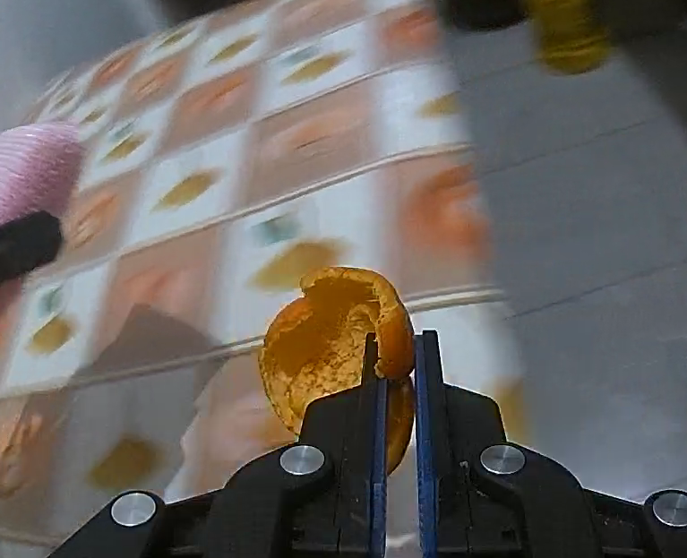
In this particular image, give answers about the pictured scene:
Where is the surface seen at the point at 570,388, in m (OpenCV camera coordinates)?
(0.280, 0.143, 0.642)

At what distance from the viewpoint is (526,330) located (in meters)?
0.713

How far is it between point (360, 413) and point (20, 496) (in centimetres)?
26.6

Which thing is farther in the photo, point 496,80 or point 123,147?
point 496,80

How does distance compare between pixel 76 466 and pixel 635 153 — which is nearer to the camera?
pixel 76 466

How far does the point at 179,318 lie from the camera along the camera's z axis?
28.4 centimetres

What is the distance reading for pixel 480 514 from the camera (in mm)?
72

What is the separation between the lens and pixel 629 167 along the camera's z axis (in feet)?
2.559

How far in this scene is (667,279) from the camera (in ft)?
2.151

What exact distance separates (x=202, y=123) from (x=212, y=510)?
0.384 meters

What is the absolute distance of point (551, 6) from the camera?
0.881m

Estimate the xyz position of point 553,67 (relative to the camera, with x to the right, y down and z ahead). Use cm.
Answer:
(41.4, -41.8, 98.1)

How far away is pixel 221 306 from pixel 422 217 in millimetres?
110

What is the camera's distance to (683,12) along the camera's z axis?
2.851 feet

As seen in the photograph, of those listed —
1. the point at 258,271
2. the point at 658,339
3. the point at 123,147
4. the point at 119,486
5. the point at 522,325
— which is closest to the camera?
the point at 119,486

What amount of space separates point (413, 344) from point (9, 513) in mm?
276

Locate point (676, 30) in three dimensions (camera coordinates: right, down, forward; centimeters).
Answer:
(69.0, -51.0, 90.6)

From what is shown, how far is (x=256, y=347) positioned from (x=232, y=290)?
43mm

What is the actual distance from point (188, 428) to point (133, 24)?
45.86 inches

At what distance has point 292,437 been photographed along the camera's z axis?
212mm

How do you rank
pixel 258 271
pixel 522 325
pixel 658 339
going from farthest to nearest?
pixel 522 325, pixel 658 339, pixel 258 271

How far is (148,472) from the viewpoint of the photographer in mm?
231

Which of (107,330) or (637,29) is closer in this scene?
(107,330)
